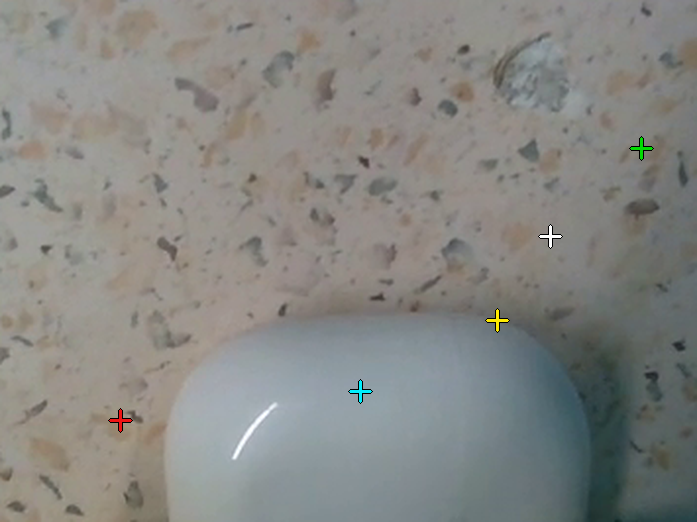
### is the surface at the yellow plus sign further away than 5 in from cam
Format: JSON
{"result": false}

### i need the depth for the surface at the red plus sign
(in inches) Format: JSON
{"result_in": 3.6}

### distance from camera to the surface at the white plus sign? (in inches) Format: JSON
{"result_in": 3.5}

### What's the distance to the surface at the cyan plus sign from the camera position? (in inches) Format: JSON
{"result_in": 2.9}

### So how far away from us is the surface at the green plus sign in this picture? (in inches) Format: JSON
{"result_in": 3.4}

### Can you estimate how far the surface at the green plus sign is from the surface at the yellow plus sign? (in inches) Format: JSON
{"result_in": 1.0}

